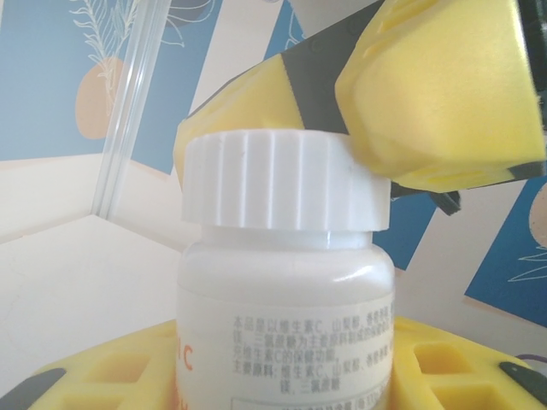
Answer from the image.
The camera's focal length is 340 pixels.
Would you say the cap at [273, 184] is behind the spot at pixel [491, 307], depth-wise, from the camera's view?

no

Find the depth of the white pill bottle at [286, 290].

5.0 cm

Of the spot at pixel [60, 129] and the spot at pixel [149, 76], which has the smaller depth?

the spot at pixel [60, 129]

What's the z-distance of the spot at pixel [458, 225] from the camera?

64.1 cm

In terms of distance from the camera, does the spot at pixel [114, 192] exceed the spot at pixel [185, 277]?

yes

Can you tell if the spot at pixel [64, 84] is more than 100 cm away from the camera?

no

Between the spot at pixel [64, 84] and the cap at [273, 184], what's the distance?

61.5 cm

